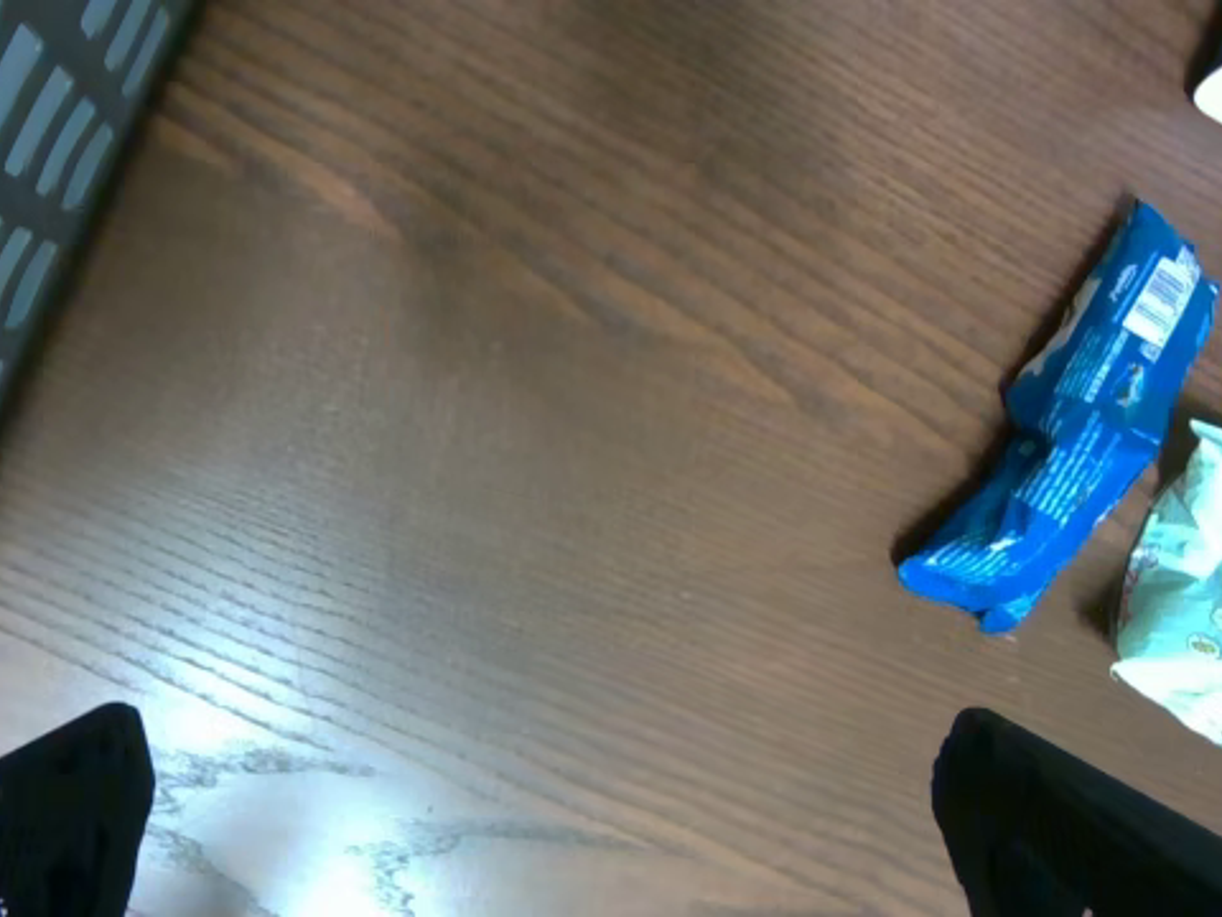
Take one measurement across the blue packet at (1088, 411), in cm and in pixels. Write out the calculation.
Physical size ~ 16.1 cm
Edge pixels: (955, 605), (1195, 257)
Apparent size = sqrt((1195 - 955)**2 + (605 - 257)**2) = 423 px
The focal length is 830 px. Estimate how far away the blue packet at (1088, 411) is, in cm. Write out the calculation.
Depth = focal length * physical size / apparent size = 830 * 16.1 / 423 = 31.6 cm
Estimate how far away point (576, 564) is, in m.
0.308
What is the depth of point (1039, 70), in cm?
33.0
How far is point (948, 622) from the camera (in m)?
0.339
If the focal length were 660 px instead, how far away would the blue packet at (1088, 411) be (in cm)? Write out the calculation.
Depth = focal length * physical size / apparent size = 660 * 16.1 / 423 = 25.1 cm
